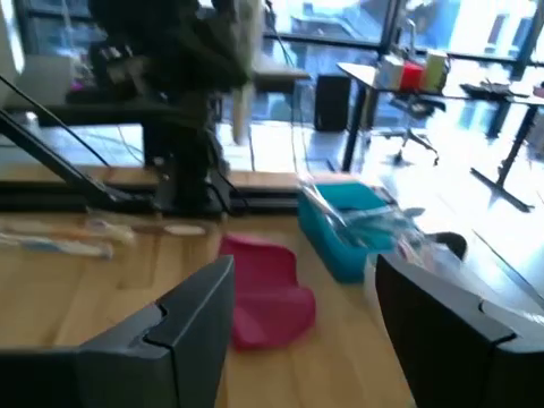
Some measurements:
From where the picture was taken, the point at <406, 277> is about 9 cm away.
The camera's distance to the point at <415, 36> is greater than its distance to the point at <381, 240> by 289 cm.
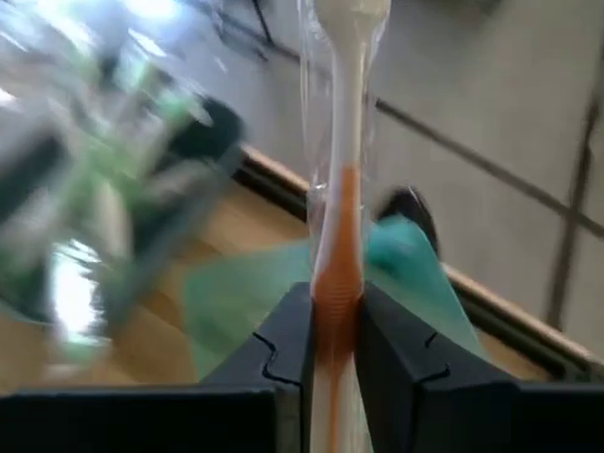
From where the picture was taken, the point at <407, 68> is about 205 cm away.
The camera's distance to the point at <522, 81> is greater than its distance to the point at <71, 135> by 195 cm.
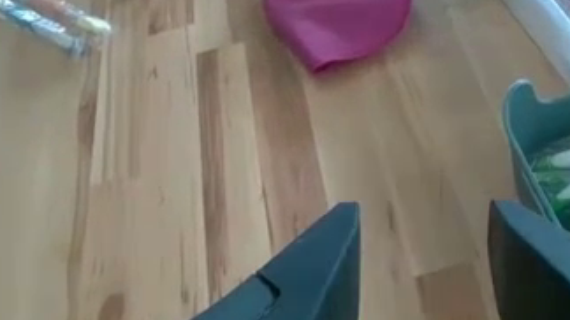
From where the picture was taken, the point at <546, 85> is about 41 cm away.
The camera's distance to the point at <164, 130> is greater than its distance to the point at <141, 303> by 8 cm.
